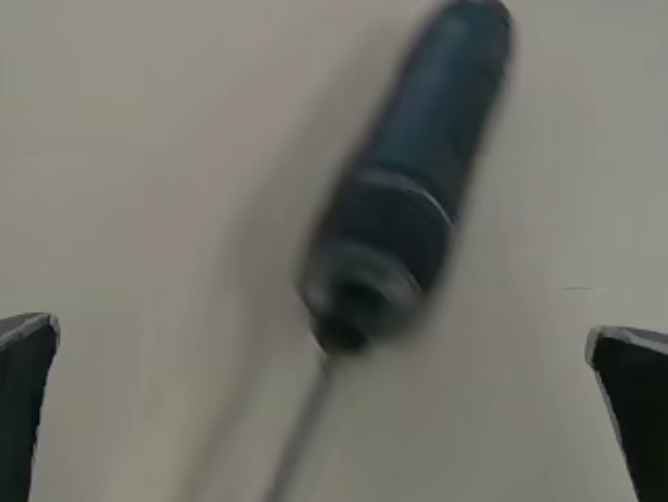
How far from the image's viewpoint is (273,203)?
258 mm

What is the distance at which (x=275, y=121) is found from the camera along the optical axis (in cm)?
28.9

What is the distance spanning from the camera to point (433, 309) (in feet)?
0.76

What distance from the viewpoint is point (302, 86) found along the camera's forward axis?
0.31 metres

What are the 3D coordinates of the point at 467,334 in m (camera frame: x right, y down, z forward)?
(0.037, 0.023, 0.228)

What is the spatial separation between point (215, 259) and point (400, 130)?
0.217 feet

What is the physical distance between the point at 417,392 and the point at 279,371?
35mm

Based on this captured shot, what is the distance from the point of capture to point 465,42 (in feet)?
0.94

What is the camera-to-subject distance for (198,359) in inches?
8.23

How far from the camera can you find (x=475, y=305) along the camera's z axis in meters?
0.24

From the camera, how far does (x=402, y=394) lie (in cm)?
21.0

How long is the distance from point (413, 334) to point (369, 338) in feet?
0.07

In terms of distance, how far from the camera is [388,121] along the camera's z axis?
0.25 m

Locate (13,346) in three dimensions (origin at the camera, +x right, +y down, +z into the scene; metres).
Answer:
(-0.034, 0.010, 0.085)

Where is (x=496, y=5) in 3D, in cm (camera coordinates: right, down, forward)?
(6.1, -9.2, 31.3)

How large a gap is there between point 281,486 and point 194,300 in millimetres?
60
